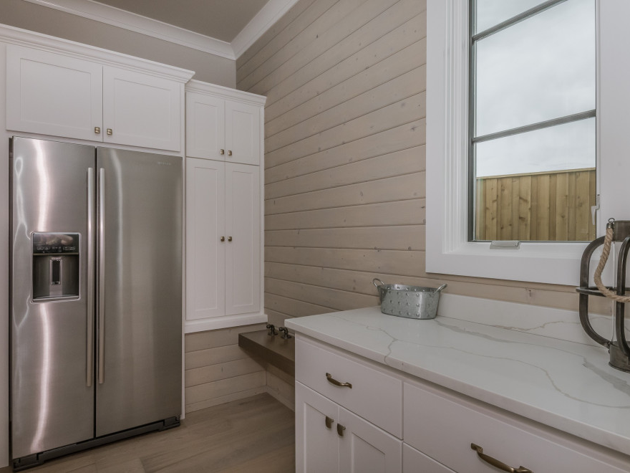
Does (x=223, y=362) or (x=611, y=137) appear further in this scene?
(x=223, y=362)

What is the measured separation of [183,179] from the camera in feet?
8.19

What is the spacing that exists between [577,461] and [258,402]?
2.39 metres

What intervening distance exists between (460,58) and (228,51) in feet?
8.19

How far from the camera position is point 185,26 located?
308 centimetres

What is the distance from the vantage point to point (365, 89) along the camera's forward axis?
6.57 feet

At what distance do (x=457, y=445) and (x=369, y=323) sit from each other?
62cm

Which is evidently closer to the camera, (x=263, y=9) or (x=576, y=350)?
(x=576, y=350)

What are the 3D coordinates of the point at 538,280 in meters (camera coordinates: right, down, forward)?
(0.77, 0.15, 1.30)

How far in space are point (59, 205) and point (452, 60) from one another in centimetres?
213

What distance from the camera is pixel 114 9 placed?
2815mm

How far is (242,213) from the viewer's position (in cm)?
285

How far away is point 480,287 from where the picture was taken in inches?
58.6

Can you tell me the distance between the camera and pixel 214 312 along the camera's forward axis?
2.68m

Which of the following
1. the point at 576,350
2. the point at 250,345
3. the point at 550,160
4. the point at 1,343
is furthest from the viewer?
the point at 250,345

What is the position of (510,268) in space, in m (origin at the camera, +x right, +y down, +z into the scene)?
(0.72, 0.12, 1.37)

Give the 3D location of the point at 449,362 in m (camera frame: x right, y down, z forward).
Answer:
(0.37, 0.35, 1.02)

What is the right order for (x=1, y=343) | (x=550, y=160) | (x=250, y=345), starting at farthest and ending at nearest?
(x=250, y=345), (x=1, y=343), (x=550, y=160)

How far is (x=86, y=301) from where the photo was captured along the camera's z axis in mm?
2038

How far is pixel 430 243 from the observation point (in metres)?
1.65

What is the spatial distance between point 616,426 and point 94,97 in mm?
2688

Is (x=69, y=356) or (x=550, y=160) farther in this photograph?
(x=69, y=356)

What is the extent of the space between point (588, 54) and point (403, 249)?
0.99 metres
